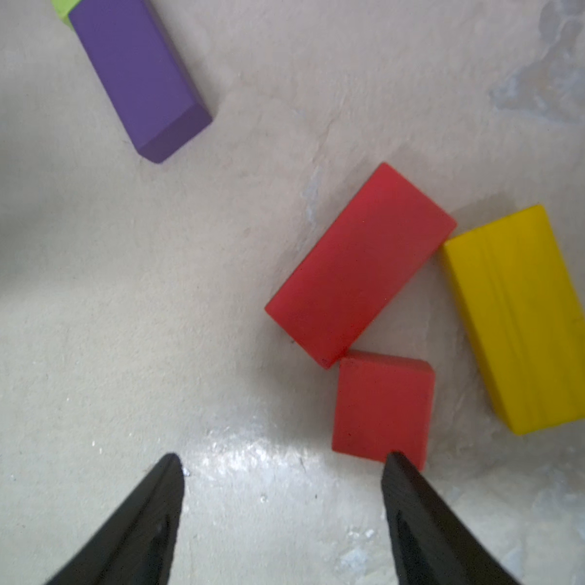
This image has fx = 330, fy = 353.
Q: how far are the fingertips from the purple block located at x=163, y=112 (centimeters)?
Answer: 12.3 cm
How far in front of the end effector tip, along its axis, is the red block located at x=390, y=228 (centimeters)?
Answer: 4.1 cm
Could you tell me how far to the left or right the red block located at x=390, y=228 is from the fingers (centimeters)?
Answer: right: 3.4 cm
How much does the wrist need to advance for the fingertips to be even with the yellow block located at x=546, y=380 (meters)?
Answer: 0.015 m
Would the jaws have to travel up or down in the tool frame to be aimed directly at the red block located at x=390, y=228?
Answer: up
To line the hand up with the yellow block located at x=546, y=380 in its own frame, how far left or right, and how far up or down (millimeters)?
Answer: right: 79 mm, up: 21 mm
